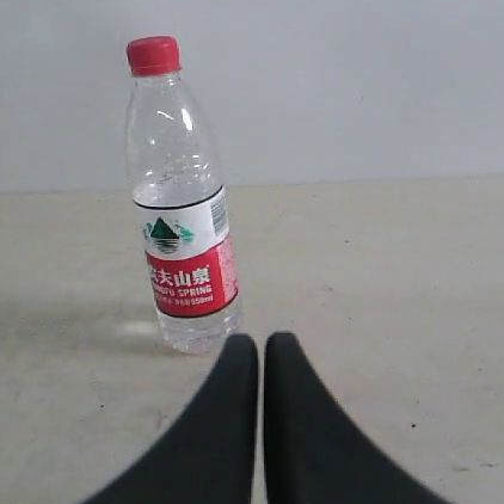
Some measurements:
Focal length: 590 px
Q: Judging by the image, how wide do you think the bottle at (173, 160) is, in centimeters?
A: 6.0 centimeters
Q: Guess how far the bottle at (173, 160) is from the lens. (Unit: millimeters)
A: 379 millimeters
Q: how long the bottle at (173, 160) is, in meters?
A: 0.227 meters
